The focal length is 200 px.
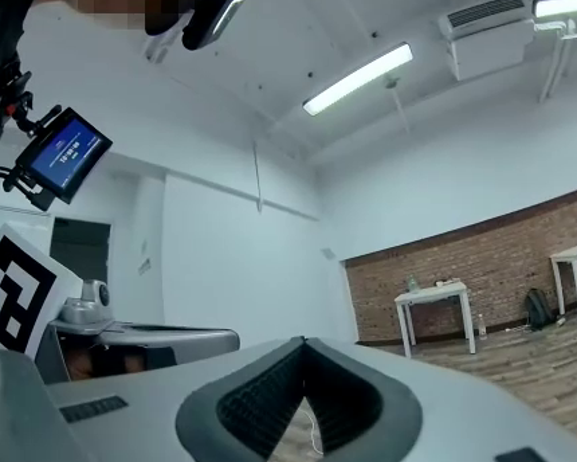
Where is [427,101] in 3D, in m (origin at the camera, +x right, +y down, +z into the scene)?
(1.882, -1.821, 2.193)

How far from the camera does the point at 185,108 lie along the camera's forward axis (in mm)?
1896

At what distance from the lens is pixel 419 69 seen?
1886 millimetres

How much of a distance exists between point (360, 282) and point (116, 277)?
368.9cm

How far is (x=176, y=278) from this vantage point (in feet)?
4.602

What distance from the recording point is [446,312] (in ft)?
6.989

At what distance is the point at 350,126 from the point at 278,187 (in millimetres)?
1472

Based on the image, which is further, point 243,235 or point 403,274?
point 403,274

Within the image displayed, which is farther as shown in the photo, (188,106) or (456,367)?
(188,106)

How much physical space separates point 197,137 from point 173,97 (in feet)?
1.820

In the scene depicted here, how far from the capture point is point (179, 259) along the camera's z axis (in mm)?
1466

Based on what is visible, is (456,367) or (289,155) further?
(289,155)

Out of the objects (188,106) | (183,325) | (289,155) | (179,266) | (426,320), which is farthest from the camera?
(289,155)

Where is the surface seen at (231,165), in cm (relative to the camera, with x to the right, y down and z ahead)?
(-62.9, -71.5, 216.0)

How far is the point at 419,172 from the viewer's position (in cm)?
250.0

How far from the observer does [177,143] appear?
1732mm

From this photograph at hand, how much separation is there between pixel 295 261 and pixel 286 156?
1.624 metres

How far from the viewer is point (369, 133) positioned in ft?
9.325

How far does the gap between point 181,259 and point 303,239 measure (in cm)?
169.2

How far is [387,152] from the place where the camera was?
284.1 centimetres

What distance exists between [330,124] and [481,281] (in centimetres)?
302.7

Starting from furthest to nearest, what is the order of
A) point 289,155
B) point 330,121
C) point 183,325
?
1. point 289,155
2. point 330,121
3. point 183,325

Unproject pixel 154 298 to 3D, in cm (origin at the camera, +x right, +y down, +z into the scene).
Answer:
(-104.5, 51.6, 139.2)
